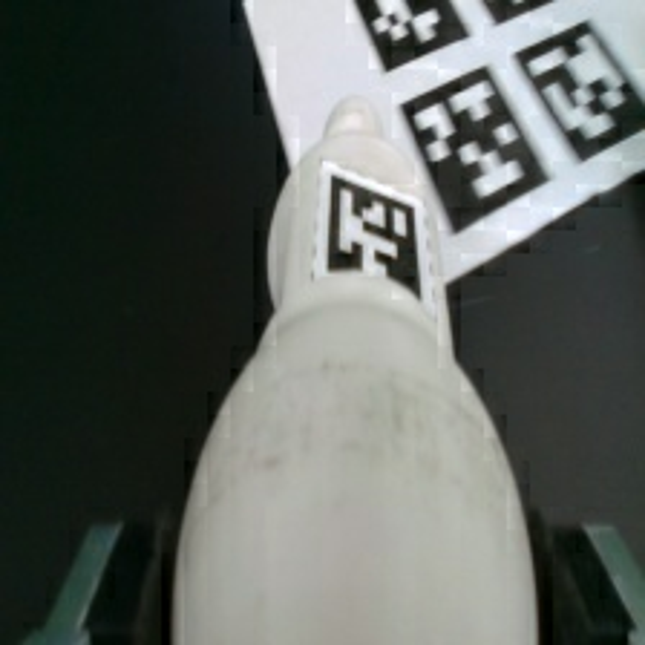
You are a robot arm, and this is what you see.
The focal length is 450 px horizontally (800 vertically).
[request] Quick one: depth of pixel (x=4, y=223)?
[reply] 18 centimetres from the camera.
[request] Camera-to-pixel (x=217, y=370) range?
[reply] Roughly 16 centimetres from the viewpoint.
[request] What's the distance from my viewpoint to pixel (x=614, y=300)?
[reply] 17 centimetres.
